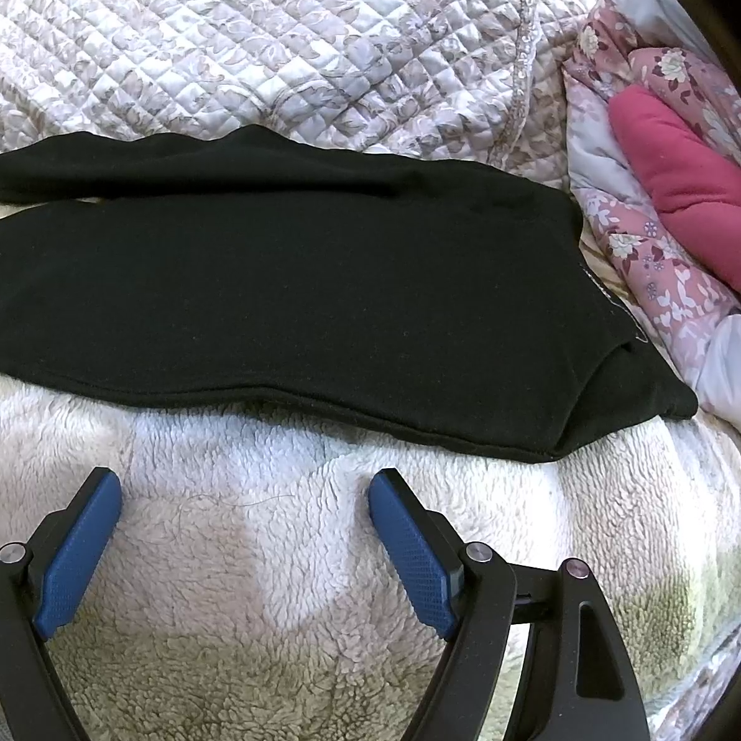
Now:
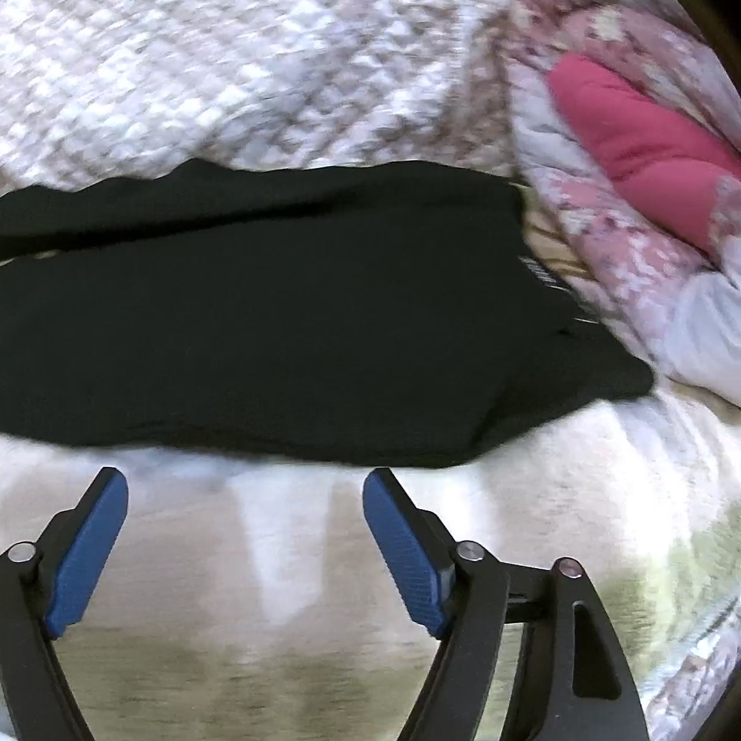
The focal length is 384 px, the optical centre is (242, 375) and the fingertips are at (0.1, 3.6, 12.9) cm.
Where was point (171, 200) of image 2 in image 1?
[228, 161]
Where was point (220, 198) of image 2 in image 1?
[280, 166]
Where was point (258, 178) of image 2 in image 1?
[318, 153]
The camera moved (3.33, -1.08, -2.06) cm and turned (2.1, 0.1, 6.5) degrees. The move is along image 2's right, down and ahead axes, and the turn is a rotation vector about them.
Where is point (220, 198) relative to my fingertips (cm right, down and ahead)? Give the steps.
In image 1: (280, 166)
Lens distortion: too large to triangulate
Depth ~ 26.8 cm
Right of the camera ~ -1.6 cm
Down from the camera ~ -13.3 cm
Offset = (right, down, depth) - fingertips = (-1.6, -13.3, 26.8) - (0.1, 3.6, 12.9) = (-1.7, -16.9, 13.9) cm
Between the fingers? no
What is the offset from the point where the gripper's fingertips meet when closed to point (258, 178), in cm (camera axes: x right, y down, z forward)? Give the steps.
In image 1: (318, 153)
Lens distortion: too large to triangulate
Depth ~ 29.3 cm
Right of the camera ~ 1.3 cm
Down from the camera ~ -16.6 cm
Offset = (right, down, depth) - fingertips = (1.3, -16.6, 29.3) - (0.1, 3.6, 12.9) = (1.2, -20.2, 16.4) cm
Between the fingers? no
